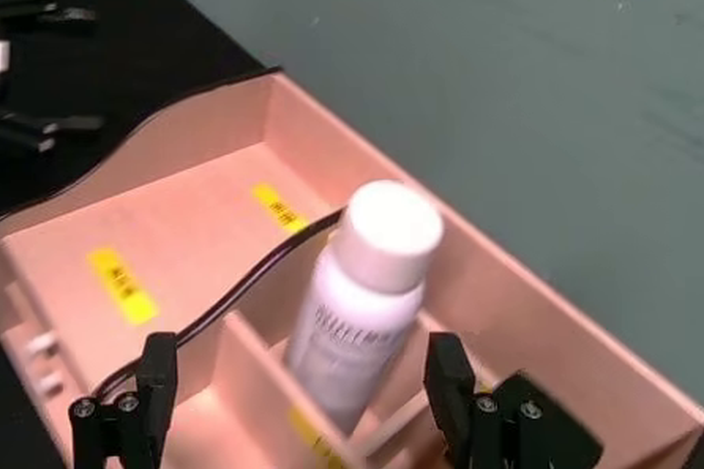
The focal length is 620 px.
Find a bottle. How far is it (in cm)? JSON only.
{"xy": [366, 288], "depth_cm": 22.2}
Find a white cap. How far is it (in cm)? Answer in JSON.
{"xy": [389, 236], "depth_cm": 21.1}
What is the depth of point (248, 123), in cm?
39.1
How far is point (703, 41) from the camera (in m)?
0.340
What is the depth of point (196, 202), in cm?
35.9
